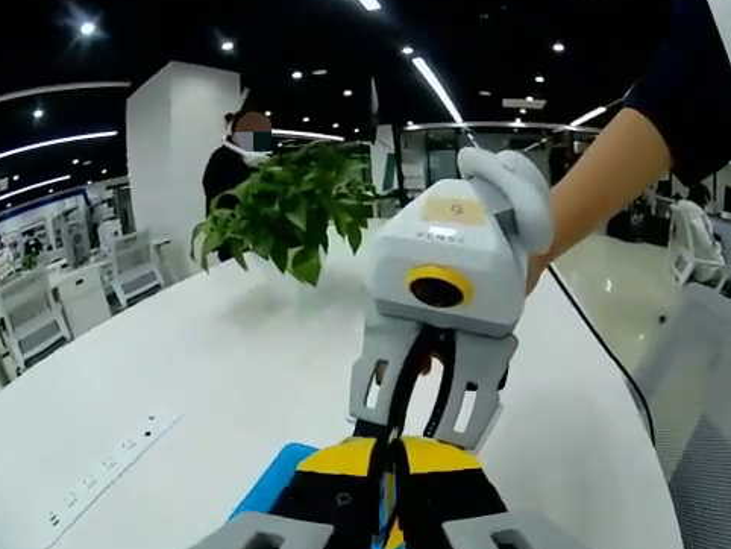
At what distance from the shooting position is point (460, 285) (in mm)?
119

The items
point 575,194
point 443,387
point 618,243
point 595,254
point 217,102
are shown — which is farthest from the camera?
point 618,243

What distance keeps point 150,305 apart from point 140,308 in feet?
0.13

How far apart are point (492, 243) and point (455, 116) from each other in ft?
19.46

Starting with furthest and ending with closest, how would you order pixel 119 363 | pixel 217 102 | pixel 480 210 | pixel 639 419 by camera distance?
pixel 217 102
pixel 119 363
pixel 639 419
pixel 480 210

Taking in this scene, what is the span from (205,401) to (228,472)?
0.14 meters

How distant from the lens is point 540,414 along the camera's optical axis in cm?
29.5

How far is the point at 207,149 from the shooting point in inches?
114.90

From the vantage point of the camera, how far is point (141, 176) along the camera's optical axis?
2.76 meters

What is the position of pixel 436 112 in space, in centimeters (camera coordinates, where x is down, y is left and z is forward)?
(-290.7, -121.1, 511.9)

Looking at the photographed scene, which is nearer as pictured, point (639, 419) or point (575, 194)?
point (575, 194)

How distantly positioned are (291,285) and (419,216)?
2.402 ft

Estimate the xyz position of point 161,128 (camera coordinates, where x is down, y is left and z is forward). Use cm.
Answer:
(-149.7, 207.3, 250.9)

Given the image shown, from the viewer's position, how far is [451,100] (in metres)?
4.87

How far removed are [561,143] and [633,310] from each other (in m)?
3.92

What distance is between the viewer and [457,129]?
203.60 inches

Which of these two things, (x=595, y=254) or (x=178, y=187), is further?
(x=595, y=254)

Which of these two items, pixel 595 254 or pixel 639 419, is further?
pixel 595 254

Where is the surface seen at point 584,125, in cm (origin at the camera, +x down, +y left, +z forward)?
(-283.2, -392.9, 438.6)

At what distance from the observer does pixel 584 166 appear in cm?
20.6

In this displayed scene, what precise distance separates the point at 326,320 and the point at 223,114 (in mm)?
3493

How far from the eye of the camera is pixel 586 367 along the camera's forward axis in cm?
35.3

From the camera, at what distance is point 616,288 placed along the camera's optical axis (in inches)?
97.56
